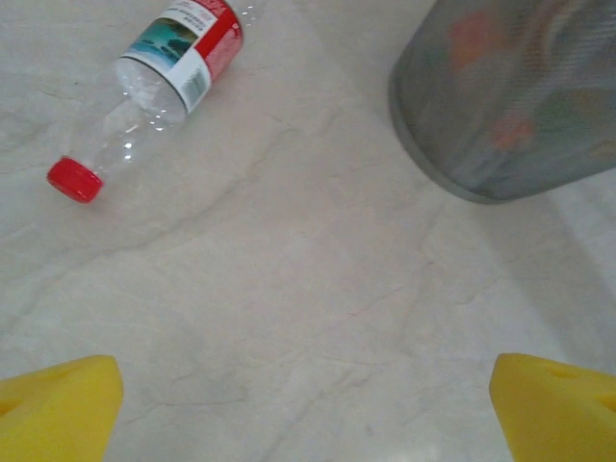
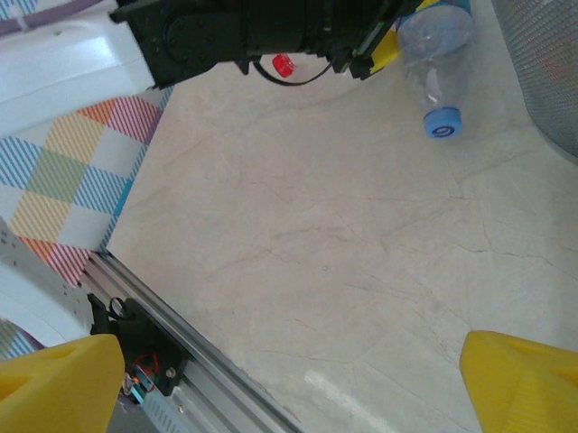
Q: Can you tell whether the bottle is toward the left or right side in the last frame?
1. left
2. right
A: 2
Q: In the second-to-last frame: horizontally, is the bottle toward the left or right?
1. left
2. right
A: 1
